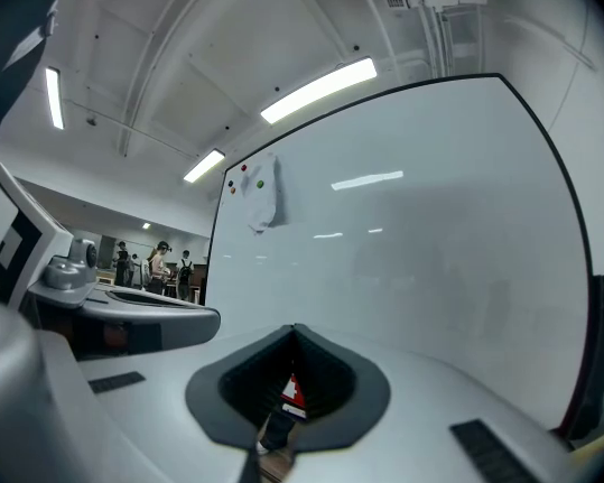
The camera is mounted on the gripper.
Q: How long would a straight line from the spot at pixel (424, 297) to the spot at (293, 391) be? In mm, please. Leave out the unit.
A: 387
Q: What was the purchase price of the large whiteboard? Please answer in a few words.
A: The photo cannot show that.
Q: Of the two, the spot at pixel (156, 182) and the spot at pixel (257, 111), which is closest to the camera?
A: spot at pixel (257, 111)
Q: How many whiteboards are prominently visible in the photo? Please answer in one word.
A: One
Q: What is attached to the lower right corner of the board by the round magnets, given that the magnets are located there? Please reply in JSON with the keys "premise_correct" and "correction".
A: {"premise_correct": false, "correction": "The round magnets are near the upper left corner of the board, beside a hanging piece of pale, crumpled material."}
